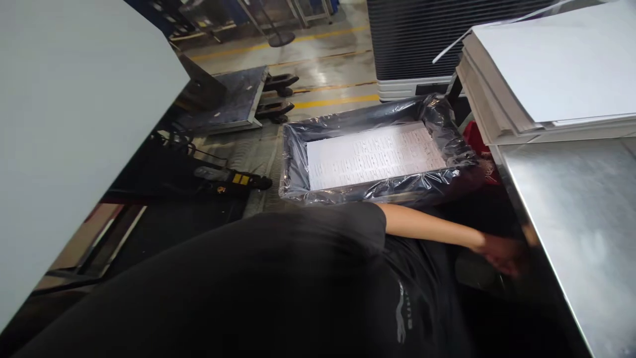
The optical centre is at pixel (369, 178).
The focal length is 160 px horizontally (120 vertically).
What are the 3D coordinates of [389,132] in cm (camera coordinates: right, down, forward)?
(8.0, -24.1, 61.7)

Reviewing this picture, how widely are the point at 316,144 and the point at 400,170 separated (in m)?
0.365

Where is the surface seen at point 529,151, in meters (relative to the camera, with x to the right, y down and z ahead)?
(0.301, -0.067, 0.298)

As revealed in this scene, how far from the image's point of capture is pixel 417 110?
54.6 centimetres

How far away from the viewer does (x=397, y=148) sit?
58.1 centimetres

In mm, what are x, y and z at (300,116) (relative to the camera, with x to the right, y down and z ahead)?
(-666, -787, 1516)

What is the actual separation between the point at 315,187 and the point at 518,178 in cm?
54.3

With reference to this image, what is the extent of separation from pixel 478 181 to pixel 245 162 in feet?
5.612

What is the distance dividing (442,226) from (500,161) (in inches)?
8.05

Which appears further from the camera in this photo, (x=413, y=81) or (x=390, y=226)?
(x=413, y=81)

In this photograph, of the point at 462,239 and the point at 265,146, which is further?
the point at 265,146

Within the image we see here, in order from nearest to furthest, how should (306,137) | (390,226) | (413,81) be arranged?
(390,226)
(306,137)
(413,81)

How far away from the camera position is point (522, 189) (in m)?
0.269

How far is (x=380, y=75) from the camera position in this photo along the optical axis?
2.507 ft

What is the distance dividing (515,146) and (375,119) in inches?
15.61

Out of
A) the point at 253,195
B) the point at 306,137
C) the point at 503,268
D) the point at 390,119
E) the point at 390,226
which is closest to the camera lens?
the point at 390,226

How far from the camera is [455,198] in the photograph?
0.413m

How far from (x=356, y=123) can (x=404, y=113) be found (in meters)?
0.168

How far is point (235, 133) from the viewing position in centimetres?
153.8

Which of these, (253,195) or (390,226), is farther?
(253,195)

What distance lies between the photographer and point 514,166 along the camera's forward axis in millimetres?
288

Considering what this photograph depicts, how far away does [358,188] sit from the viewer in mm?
426

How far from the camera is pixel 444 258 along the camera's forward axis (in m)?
0.419
